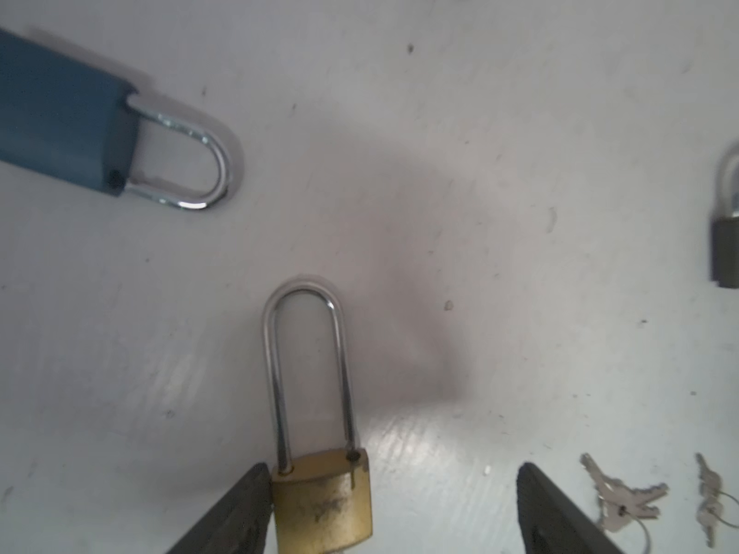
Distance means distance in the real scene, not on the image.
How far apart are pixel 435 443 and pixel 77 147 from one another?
0.128 meters

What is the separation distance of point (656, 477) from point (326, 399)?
168 millimetres

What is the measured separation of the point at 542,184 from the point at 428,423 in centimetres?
9.2

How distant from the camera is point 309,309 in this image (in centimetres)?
9.9

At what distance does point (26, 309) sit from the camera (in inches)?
3.34

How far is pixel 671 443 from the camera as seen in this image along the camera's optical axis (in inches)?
5.37

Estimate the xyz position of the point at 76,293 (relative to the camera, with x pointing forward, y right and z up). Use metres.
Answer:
(0.087, -0.077, -0.005)

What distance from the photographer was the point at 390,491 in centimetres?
10.9

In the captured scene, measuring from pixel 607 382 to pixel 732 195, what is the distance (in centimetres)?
9.6

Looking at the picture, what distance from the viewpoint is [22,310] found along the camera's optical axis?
0.085 metres

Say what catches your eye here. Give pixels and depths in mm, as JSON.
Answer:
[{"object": "small blue padlock", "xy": [45, 110], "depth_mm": 74}, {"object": "brass long-shackle padlock", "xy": [321, 503], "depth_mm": 89}]

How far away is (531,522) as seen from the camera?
79 mm

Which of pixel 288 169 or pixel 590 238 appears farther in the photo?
pixel 590 238

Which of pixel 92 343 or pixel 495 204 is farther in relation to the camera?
pixel 495 204

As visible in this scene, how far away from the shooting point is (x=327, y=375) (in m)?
0.101

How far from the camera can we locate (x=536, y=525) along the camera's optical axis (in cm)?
7.7

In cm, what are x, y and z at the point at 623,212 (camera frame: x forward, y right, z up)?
(12.0, 10.1, 2.4)
